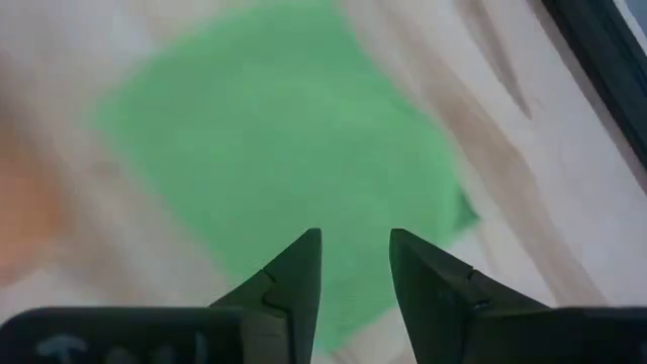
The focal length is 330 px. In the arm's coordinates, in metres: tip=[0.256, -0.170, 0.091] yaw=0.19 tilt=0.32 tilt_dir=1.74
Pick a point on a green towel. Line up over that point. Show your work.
Green towel: at (264, 127)
Where the gripper would land: (339, 204)
Error right in the picture ≈ -0.049 m
Error up in the picture ≈ 0.050 m
Picture right, in the arm's axes = (cos(yaw), sin(yaw)) = (cos(0.19), sin(0.19)) = (0.982, 0.189)
Picture up, in the arm's axes = (-sin(yaw), cos(yaw)) = (-0.189, 0.982)
Move = error right × picture right + error up × picture up = -0.049 × (0.982, 0.189) + 0.050 × (-0.189, 0.982) = (-0.058, 0.040) m
Goal = tip + move = (0.256, -0.170) + (-0.058, 0.040) = (0.198, -0.130) m
Distance to move = √((-0.058)² + 0.040²) = 0.070 m
Lined up already (within 0.02 m)? 0.070 ≥ 0.02, so no
